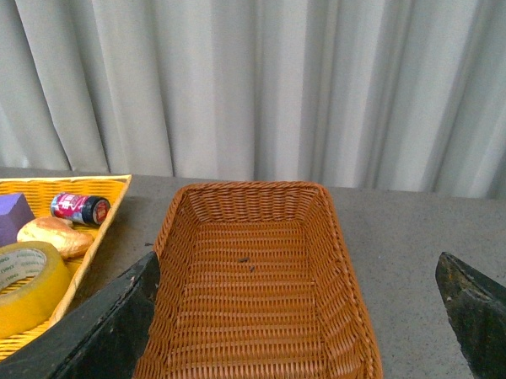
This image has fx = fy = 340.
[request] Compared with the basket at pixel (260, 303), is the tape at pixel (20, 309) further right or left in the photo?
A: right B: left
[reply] B: left
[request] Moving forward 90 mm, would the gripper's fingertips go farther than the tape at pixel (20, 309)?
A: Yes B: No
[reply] B: No
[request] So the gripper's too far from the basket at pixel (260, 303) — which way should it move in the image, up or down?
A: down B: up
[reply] A: down
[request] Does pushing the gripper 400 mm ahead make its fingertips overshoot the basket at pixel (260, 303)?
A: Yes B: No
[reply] A: Yes
